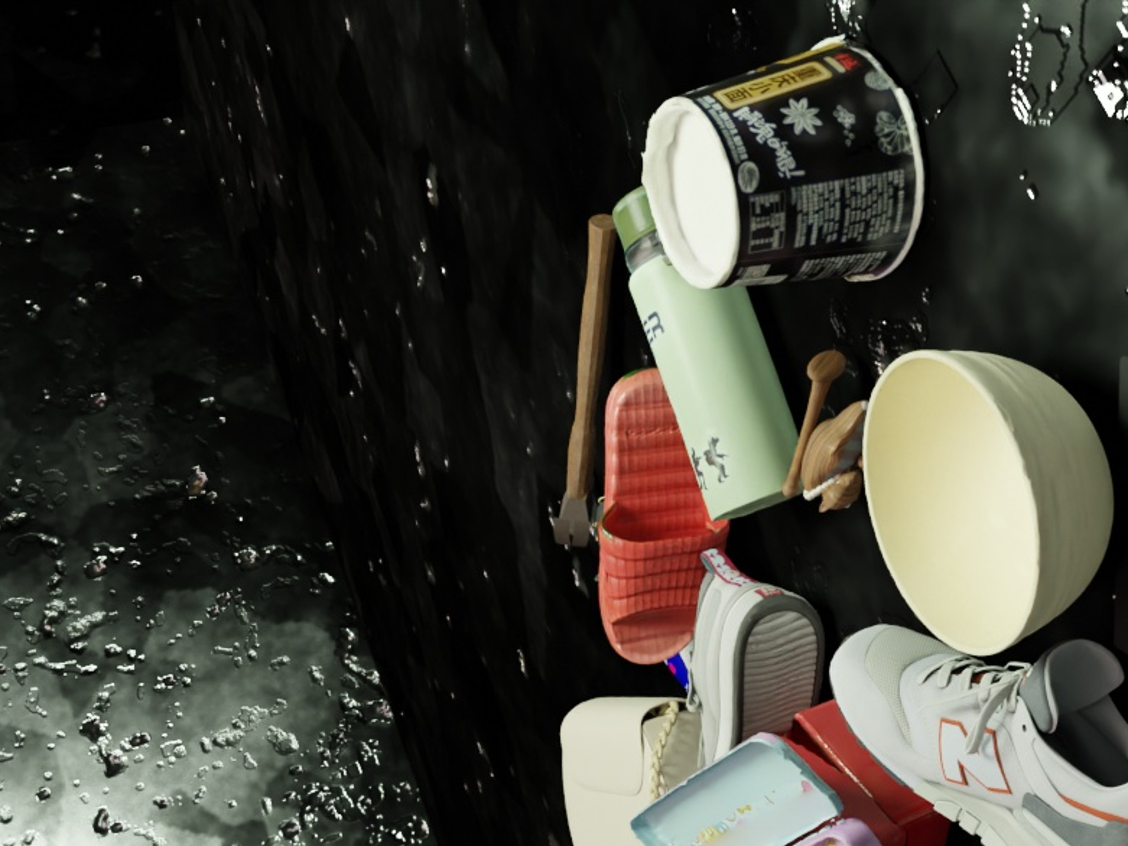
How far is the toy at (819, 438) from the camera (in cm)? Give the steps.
Opposite edges: (847, 363), (818, 509)
Actual size parallel to the image plane ≈ 9.3 cm
Size in pixels = √((847 − 818)² + (509 − 363)²) = 149 px
Focal length ≈ 1330 px
Distance = focal length × actual size ÷ size in pixels = 1330 × 9.3 ÷ 149 = 83.0 cm
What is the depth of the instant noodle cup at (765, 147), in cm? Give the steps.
Opposite edges: (642, 161), (924, 161)
Actual size parallel to the image plane ≈ 15.6 cm
Size in pixels = 924 − 642 = 282 px
Distance = focal length × actual size ÷ size in pixels = 1330 × 15.6 ÷ 282 = 73.6 cm
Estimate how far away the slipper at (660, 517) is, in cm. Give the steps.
Opposite edges: (656, 368), (656, 663)
Actual size parallel to the image plane ≈ 23.1 cm
Size in pixels = 663 − 368 = 295 px
Distance = focal length × actual size ÷ size in pixels = 1330 × 23.1 ÷ 295 = 104.1 cm
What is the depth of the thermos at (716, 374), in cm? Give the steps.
Opposite edges: (642, 188), (756, 512)
Actual size parallel to the image plane ≈ 23.4 cm
Size in pixels = √((756 − 642)² + (512 − 188)²) = 343 px
Distance = focal length × actual size ÷ size in pixels = 1330 × 23.4 ÷ 343 = 90.7 cm
